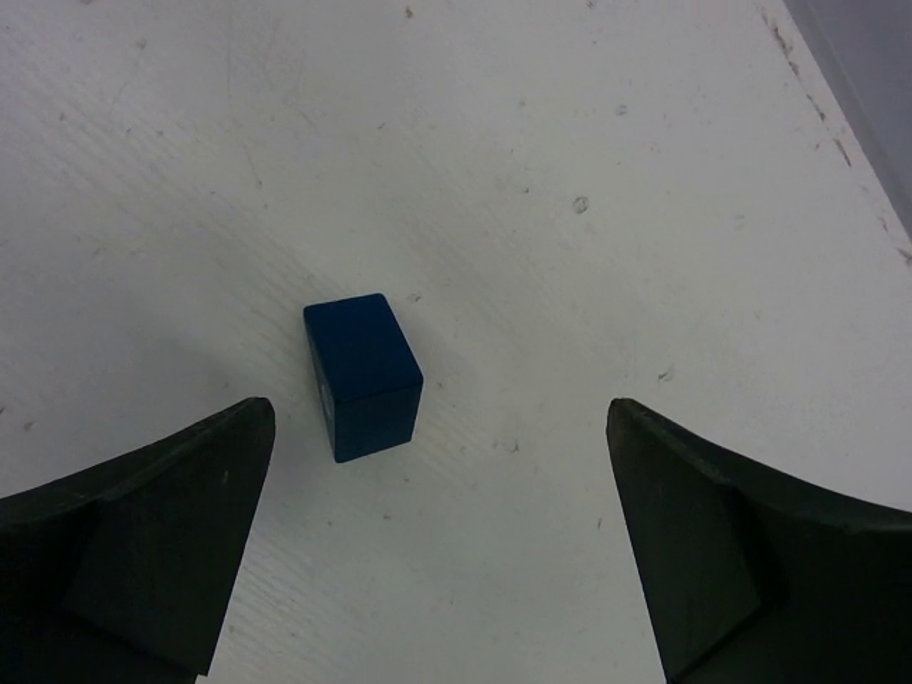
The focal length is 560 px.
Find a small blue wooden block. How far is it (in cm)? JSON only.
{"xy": [364, 374], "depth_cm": 17.8}
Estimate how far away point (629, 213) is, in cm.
24.4
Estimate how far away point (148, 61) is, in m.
0.167
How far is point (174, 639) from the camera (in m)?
0.100
